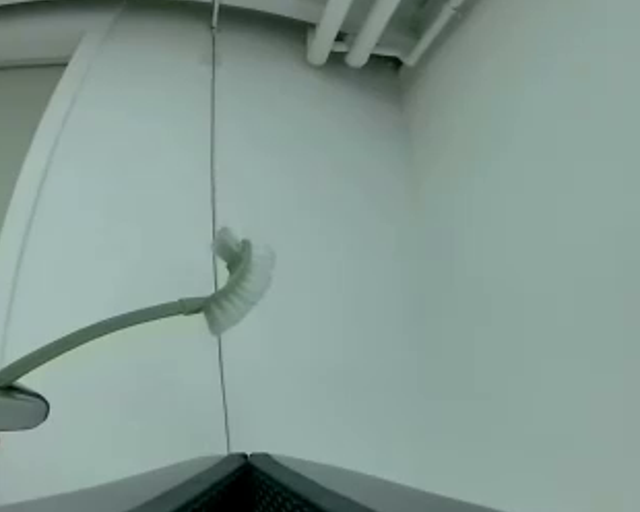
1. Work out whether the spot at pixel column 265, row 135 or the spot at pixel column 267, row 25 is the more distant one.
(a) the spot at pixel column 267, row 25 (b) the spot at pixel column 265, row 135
a
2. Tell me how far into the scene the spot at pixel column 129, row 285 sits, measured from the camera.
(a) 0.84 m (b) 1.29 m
a
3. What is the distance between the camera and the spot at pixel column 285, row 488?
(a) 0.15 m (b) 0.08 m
b
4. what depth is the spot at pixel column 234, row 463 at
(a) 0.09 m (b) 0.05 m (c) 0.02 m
a
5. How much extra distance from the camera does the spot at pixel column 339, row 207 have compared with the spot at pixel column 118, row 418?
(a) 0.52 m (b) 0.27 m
a
